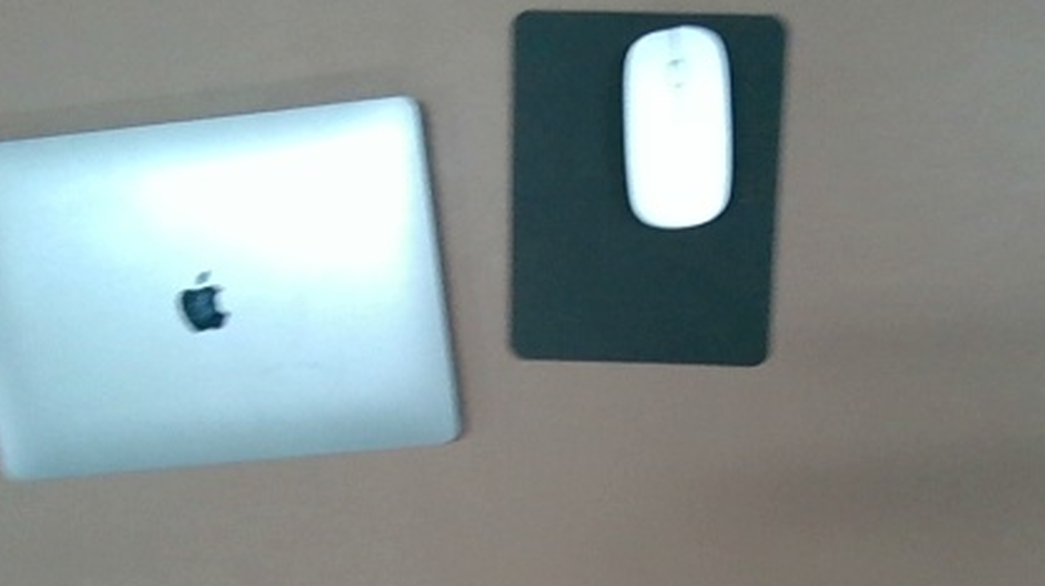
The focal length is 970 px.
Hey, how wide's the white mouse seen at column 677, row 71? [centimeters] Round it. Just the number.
6
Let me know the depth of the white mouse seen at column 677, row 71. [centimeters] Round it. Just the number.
56
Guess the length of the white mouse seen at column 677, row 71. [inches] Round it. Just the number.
4
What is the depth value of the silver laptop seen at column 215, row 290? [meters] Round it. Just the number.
0.60
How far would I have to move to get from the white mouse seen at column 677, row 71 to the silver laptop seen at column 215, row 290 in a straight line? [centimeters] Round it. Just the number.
31
